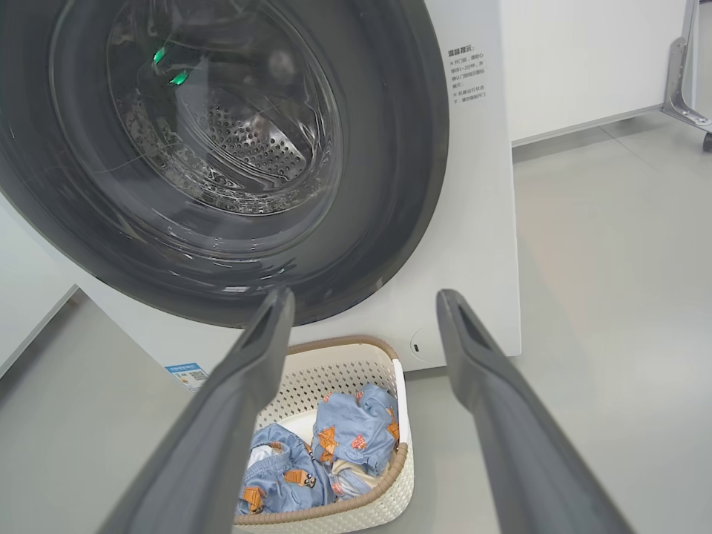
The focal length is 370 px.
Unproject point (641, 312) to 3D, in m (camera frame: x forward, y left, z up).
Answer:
(0.576, -0.450, -0.072)

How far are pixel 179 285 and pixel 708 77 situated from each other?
1595 millimetres

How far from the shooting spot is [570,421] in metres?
0.484

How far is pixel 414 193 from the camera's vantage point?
0.331 metres

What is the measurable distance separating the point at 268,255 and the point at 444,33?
0.282 meters

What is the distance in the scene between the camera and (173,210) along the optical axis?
44.3 centimetres

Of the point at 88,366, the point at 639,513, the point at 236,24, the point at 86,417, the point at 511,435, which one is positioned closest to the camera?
the point at 511,435

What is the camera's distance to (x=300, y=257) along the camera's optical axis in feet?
1.332

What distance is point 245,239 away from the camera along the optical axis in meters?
0.454

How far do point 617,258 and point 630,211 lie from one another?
160 mm

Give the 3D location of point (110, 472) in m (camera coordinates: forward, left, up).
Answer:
(0.636, 0.439, -0.368)

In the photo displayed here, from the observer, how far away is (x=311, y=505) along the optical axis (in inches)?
17.22

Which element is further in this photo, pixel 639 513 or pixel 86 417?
pixel 86 417

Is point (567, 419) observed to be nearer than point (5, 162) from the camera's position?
No

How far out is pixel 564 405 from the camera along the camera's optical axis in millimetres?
504

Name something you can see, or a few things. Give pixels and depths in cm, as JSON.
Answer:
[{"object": "door", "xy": [396, 186], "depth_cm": 33.4}, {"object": "clothes", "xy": [351, 434], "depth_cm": 45.5}]

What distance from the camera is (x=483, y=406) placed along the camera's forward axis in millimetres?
75

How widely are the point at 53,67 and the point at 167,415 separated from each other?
0.606 meters
